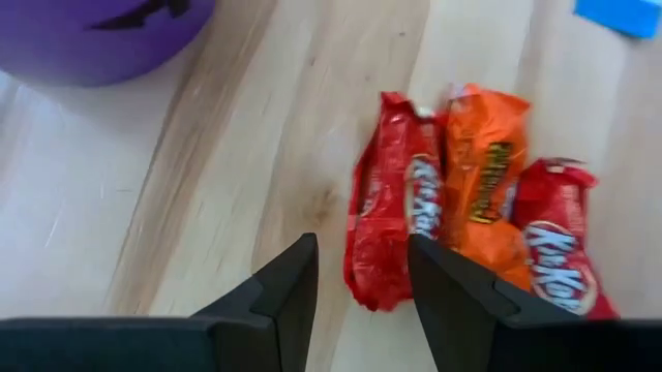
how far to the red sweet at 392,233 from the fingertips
about 11 millimeters

